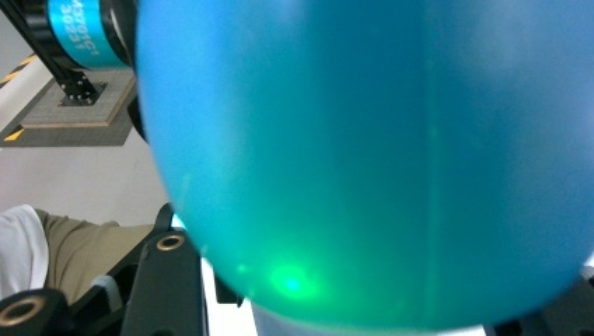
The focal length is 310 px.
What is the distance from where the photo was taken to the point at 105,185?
93.7 cm

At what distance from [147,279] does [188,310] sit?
13 millimetres

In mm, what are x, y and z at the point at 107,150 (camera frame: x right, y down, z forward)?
(-643, -58, 1029)

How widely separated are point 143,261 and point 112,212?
0.952 meters

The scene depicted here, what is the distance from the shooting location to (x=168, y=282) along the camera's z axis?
6.4cm

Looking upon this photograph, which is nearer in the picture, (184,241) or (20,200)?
(184,241)

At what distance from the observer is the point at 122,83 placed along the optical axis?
1.244 meters

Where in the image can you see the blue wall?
(378, 161)

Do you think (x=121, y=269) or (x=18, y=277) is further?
(x=18, y=277)

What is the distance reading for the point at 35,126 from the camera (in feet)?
3.573

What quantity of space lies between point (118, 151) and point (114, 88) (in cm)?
35.3

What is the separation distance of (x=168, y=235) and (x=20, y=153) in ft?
4.224

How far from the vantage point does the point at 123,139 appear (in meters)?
1.064

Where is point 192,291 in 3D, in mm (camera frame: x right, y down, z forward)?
(-21, 25, 62)

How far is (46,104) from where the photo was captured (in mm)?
1147

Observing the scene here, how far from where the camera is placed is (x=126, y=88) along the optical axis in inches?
48.06

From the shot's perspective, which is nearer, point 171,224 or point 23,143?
point 171,224

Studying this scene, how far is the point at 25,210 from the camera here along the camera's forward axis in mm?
373
